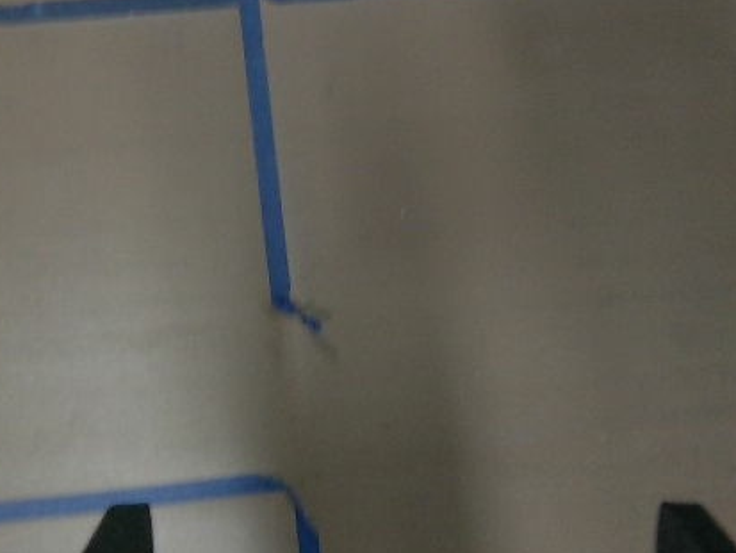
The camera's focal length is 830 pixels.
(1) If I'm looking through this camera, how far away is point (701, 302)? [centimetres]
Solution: I'd say 41.3 centimetres.
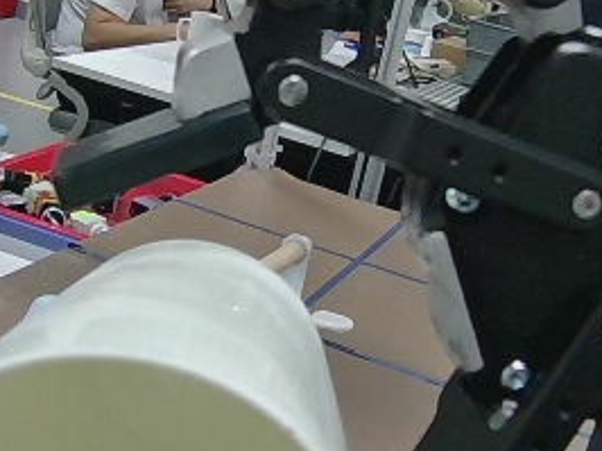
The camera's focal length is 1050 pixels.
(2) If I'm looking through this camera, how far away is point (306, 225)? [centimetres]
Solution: I'd say 129.1 centimetres.
